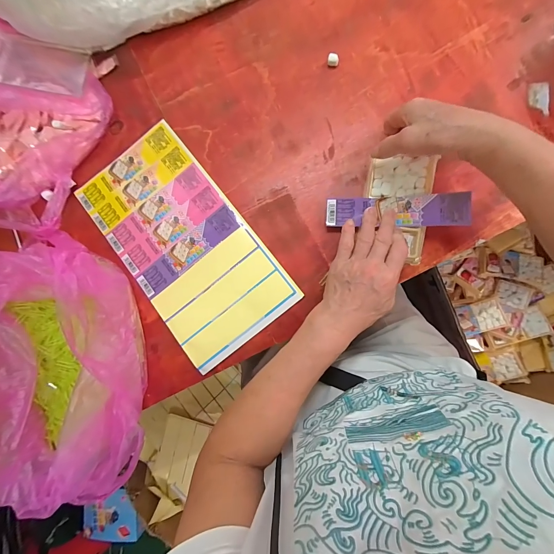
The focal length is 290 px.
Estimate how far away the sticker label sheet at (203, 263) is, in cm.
41.3
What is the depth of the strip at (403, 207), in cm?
35.4
